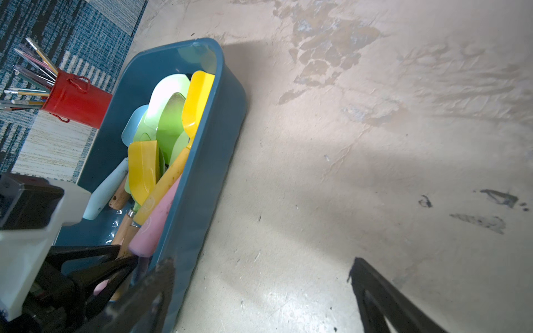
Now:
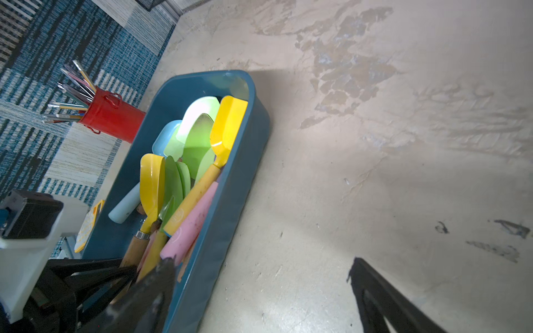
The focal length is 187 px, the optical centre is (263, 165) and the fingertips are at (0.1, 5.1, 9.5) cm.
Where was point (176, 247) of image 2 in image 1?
[146, 238]
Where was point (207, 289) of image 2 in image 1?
[184, 278]
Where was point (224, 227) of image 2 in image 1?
[198, 214]
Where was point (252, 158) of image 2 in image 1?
[227, 138]
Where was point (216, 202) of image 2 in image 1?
[182, 187]
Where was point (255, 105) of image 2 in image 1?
[227, 79]
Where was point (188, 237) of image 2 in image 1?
[159, 226]
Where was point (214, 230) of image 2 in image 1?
[183, 217]
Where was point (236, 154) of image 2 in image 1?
[203, 134]
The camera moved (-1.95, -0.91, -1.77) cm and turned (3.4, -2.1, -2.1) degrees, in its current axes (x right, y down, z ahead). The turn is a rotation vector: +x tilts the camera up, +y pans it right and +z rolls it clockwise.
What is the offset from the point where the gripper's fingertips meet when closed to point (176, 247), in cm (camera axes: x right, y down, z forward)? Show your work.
In image 1: (146, 238)
Lens distortion: small
Corrected for the turn = (146, 238) rotated by (-3.4, 2.1, 2.1) degrees = (150, 245)
Parallax in x = 150 − 176 = -26 px
Pixels from centre = 150 − 263 = -113 px
Depth = (focal length × move right − pixels from centre × move ahead) ÷ parallax = (187 × (-1.95) − (-113) × (-1.77)) ÷ (-26) = (-364.65 − 200.01) ÷ (-26) = -564.66 ÷ (-26) = 21.7 cm
Right of the camera ≈ -10.1 cm
Down from the camera ≈ 8.9 cm
Offset = (right, down, depth) − fingertips = (-10.1, 8.9, 21.7) − (0.1, 5.1, 9.5) = (-10.2, 3.8, 12.2) cm
Between the fingers? no
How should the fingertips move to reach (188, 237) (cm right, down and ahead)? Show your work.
In image 1: (159, 226)
Lens distortion: small
Corrected for the turn = (159, 226) rotated by (-3.4, 2.1, 2.1) degrees = (163, 233)
Parallax in x = 163 − 188 = -25 px
Pixels from centre = 163 − 263 = -100 px
Depth = (focal length × move right − pixels from centre × move ahead) ÷ parallax = (187 × (-1.95) − (-100) × (-1.77)) ÷ (-25) = (-364.65 − 177) ÷ (-25) = -541.65 ÷ (-25) = 21.7 cm
Right of the camera ≈ -8.6 cm
Down from the camera ≈ 7.8 cm
Offset = (right, down, depth) − fingertips = (-8.6, 7.8, 21.7) − (0.1, 5.1, 9.5) = (-8.7, 2.7, 12.2) cm
Between the fingers? no
